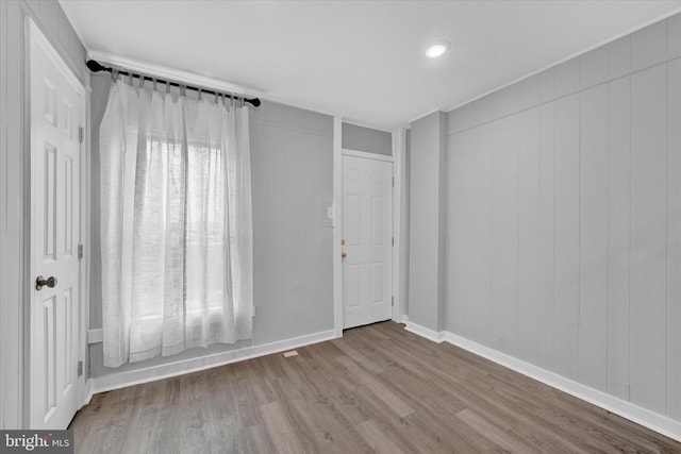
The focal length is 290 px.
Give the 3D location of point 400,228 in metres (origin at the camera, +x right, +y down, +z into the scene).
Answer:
(0.82, 0.01, 4.02)

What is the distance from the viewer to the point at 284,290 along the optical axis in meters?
3.18

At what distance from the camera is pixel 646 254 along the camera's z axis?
6.48 ft

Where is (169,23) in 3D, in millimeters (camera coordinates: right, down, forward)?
(-1139, -1356, 1960)

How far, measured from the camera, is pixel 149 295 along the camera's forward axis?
2428 millimetres

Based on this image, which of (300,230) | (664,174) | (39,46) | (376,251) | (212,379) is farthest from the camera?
(376,251)

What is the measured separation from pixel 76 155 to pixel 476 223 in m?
3.48

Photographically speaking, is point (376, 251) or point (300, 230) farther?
point (376, 251)

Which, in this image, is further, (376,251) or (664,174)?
(376,251)

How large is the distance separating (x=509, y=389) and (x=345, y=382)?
1339 mm

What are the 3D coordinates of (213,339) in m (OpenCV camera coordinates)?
(-1.17, 1.04, 2.71)

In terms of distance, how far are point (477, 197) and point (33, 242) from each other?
342 centimetres

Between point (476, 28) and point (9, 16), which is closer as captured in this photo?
point (9, 16)

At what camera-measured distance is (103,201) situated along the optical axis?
226cm

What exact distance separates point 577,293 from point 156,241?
3429 mm

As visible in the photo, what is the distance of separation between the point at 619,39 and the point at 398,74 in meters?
1.56

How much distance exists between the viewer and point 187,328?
259 centimetres

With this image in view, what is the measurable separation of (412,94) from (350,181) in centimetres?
123

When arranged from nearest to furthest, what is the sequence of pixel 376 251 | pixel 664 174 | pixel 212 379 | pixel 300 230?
pixel 664 174
pixel 212 379
pixel 300 230
pixel 376 251

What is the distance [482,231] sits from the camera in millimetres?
3055

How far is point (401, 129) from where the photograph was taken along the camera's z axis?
13.3 ft

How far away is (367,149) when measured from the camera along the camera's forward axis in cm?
388

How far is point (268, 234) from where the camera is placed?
3080 mm
